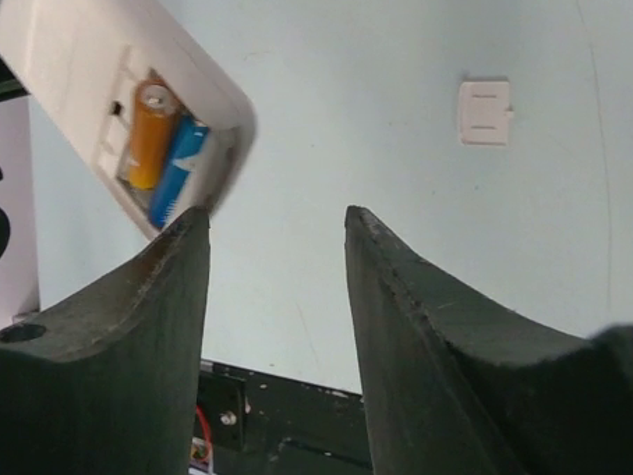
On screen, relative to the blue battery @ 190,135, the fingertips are lower.
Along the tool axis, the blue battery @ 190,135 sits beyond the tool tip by 0.7 centimeters.
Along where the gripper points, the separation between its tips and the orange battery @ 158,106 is 1.4 centimeters.
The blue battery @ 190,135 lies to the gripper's left.
